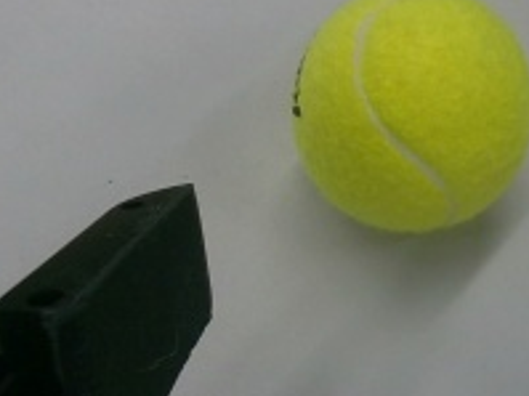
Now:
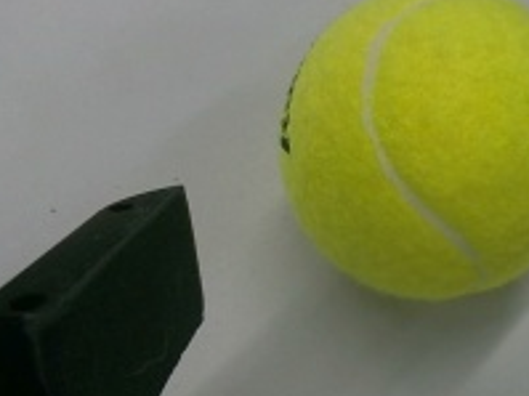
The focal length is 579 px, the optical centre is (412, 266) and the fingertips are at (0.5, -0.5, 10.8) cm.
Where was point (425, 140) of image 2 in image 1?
[401, 96]
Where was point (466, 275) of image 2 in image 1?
[440, 201]
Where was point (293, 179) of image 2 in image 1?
[304, 136]
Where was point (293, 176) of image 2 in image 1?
[304, 134]
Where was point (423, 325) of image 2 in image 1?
[413, 260]
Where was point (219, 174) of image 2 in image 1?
[240, 150]
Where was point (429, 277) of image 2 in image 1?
[411, 205]
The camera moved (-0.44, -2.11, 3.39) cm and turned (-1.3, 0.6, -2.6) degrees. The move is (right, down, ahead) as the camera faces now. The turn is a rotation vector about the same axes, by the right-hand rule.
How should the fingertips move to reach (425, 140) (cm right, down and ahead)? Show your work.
Match in image 1: (401, 96)
Lens distortion: small
Without the rotation = (401, 96) rotated by (1.3, -0.6, 2.6) degrees = (403, 81)
Disparity in y = 81 - 140 = -59 px
Pixels from centre = 81 - 266 = -185 px
Depth = (focal length · move down - pixels from centre · move ahead) / disparity = (579 · (-2.11) - (-185) · 3.39) / (-59) = (-1221.69 - (-627.15)) / (-59) = -594.54 / (-59) = 10.1 cm
Right of the camera = (x - centre x) · depth / focal length = (425 - 412) · 10.1 / 579 = 0.2 cm
Down from the camera = (y - centre y) · depth / focal length = (140 - 266) · 10.1 / 579 = -2.2 cm
Offset = (right, down, depth) - fingertips = (0.2, -2.2, 10.1) - (0.5, -0.5, 10.8) = (-0.3, -1.7, -0.7) cm
Would closing now pinch that exact spot? no
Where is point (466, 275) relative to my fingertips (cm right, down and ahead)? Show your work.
Match in image 1: (440, 201)
Lens distortion: small
Without the rotation = (440, 201) rotated by (1.3, -0.6, 2.6) degrees = (437, 189)
Disparity in y = 189 - 275 = -86 px
Pixels from centre = 189 - 266 = -77 px
Depth = (focal length · move down - pixels from centre · move ahead) / disparity = (579 · (-2.11) - (-77) · 3.39) / (-86) = (-1221.69 - (-261.03)) / (-86) = -960.66 / (-86) = 11.2 cm
Right of the camera = (x - centre x) · depth / focal length = (466 - 412) · 11.2 / 579 = 1.0 cm
Down from the camera = (y - centre y) · depth / focal length = (275 - 266) · 11.2 / 579 = 0.2 cm
Offset = (right, down, depth) - fingertips = (1.0, 0.2, 11.2) - (0.5, -0.5, 10.8) = (0.5, 0.7, 0.4) cm
Would closing now pinch that exact spot? yes
